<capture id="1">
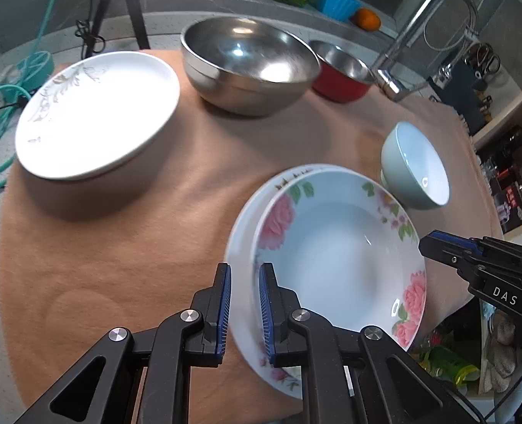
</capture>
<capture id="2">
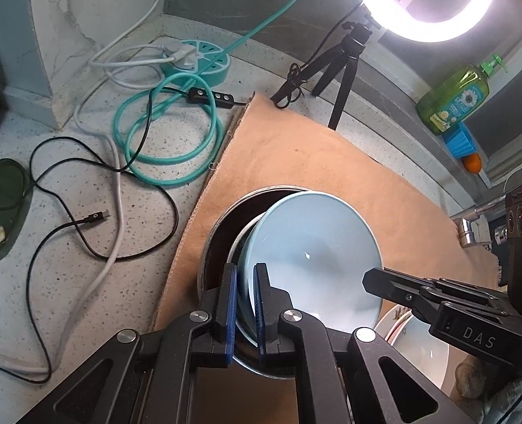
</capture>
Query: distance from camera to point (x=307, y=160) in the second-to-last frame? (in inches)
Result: 9.2
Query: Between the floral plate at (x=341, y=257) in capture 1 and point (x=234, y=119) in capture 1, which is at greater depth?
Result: point (x=234, y=119) in capture 1
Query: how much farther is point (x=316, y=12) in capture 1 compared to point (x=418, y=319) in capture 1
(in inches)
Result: 8.5
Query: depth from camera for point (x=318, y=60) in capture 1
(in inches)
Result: 8.2
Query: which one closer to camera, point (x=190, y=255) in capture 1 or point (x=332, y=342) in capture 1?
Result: point (x=332, y=342) in capture 1
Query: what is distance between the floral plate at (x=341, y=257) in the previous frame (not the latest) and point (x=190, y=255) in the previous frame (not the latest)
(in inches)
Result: 4.8
